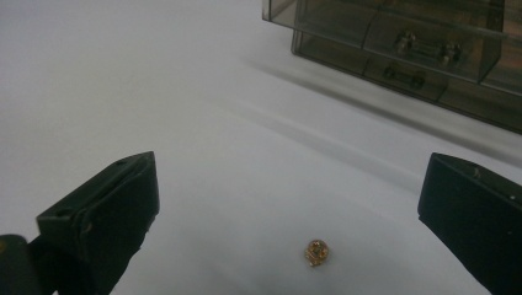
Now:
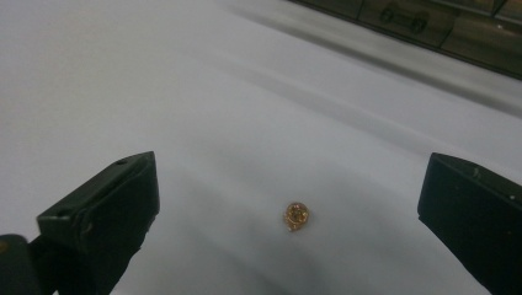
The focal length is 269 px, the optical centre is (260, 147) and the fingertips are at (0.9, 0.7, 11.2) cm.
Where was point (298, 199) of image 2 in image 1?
[318, 237]
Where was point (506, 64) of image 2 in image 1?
[498, 117]
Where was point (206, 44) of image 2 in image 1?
[228, 94]
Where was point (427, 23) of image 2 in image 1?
[425, 81]
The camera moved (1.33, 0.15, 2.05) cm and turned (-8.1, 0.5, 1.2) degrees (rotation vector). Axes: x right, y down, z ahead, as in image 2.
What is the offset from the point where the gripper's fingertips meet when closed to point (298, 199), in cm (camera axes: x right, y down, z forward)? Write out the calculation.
Match in image 1: (318, 237)
Lens distortion: small
Without the rotation = (318, 237) rotated by (8.1, -0.5, -1.2) degrees = (315, 195)
Shift in x = 315 − 298 = 17 px
Pixels from centre = 315 − 260 = 55 px
Depth = (focal length × move right − pixels from centre × move ahead) ÷ shift = (269 × 1.33 − 55 × 2.05) ÷ 17 = (357.77 − 112.75) ÷ 17 = 245.02 ÷ 17 = 14.4 cm
Right of the camera = (x − centre x) × depth ÷ focal length = (298 − 260) × 14.4 ÷ 269 = 2.0 cm
Down from the camera = (y − centre y) × depth ÷ focal length = (199 − 147) × 14.4 ÷ 269 = 2.8 cm
Offset = (right, down, depth) − fingertips = (2.0, 2.8, 14.4) − (0.9, 0.7, 11.2) = (1.1, 2.1, 3.2) cm
Between the fingers? no
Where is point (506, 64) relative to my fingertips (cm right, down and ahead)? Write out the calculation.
Match in image 1: (498, 117)
Lens distortion: small
Without the rotation = (498, 117) rotated by (8.1, -0.5, -1.2) degrees = (499, 73)
Shift in y = 73 − 64 = 9 px, too small to triangulate
Depth ≈ 20.3 cm
Right of the camera ≈ 18.8 cm
Down from the camera ≈ -6.3 cm
Offset = (right, down, depth) − fingertips = (18.8, -6.3, 20.3) − (0.9, 0.7, 11.2) = (17.9, -7.0, 9.1) cm
Between the fingers? no
